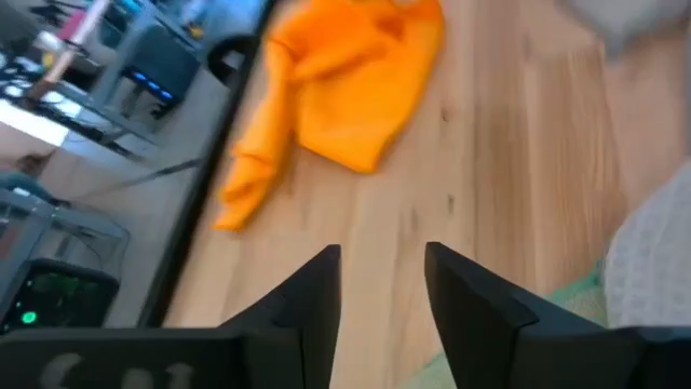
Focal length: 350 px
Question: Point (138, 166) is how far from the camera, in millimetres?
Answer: ~3074mm

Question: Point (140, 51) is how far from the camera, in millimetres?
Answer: ~2931mm

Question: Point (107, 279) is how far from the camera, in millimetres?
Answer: ~2288mm

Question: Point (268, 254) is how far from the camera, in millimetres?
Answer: ~317mm

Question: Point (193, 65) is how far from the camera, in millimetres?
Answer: ~3269mm

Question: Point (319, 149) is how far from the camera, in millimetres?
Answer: ~310mm

